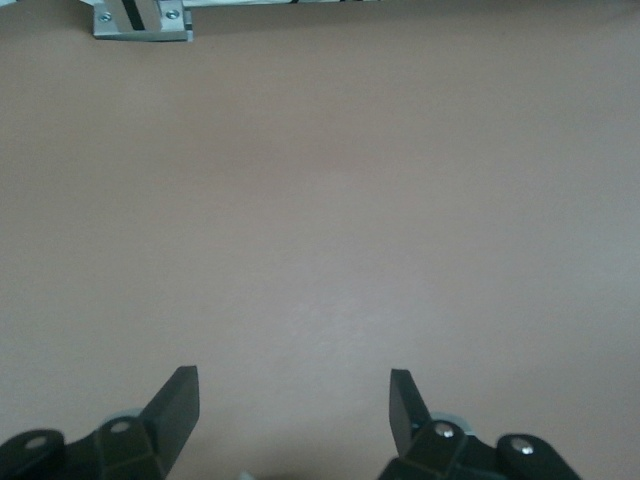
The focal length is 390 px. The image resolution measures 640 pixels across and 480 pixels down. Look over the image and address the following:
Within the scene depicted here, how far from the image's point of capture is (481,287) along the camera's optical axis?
30.8 centimetres

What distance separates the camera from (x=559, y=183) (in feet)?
1.162

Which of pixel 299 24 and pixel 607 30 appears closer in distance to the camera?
pixel 299 24

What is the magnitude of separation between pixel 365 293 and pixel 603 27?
43.7 cm

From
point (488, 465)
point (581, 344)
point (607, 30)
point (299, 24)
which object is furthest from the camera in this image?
point (607, 30)

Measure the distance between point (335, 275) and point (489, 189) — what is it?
0.535ft

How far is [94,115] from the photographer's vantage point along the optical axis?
1.089 ft

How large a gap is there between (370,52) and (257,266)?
0.832 ft

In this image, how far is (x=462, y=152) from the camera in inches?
14.02

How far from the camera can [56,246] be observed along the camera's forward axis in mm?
286

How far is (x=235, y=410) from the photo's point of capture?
25.7 cm

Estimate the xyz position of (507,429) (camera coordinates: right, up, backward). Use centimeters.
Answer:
(13.0, -13.2, -26.9)

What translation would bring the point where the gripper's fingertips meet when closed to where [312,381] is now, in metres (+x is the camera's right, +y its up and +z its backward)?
(0.004, -0.038, -0.105)

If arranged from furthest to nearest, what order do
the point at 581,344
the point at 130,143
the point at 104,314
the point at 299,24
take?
the point at 299,24, the point at 130,143, the point at 581,344, the point at 104,314

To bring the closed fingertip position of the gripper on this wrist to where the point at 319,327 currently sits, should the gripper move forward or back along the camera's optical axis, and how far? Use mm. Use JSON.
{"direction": "forward", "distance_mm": 120}

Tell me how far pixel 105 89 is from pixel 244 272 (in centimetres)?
21.5

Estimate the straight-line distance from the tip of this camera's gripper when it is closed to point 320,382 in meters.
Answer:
0.112

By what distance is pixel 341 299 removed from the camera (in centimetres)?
29.3

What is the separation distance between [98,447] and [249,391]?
167 millimetres

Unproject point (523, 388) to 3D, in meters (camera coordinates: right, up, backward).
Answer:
(0.147, -0.107, -0.280)

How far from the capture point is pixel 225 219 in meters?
0.308

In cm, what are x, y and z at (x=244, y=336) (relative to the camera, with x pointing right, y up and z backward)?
(-5.6, -6.8, -27.6)

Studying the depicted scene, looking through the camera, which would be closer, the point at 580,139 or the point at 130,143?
the point at 130,143

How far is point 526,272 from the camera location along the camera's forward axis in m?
0.316

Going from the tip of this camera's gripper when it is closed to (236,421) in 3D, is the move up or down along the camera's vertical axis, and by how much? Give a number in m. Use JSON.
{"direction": "down", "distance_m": 0.059}

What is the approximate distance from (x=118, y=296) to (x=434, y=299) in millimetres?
235

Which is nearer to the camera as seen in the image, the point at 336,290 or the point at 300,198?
the point at 336,290
